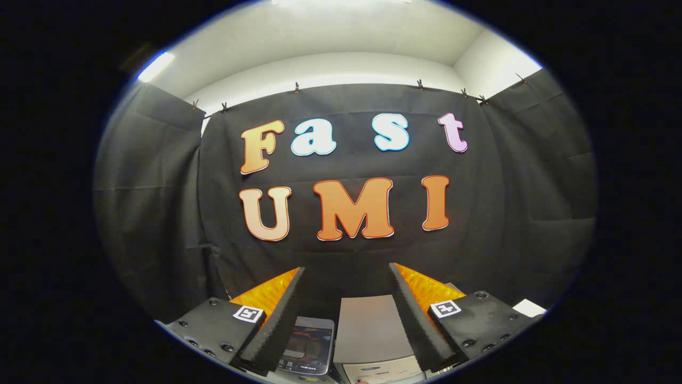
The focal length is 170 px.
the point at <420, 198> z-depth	0.80 m
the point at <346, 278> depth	0.81 m
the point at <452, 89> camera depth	0.89 m
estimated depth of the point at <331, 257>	0.82 m
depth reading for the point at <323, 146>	0.84 m
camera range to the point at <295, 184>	0.83 m
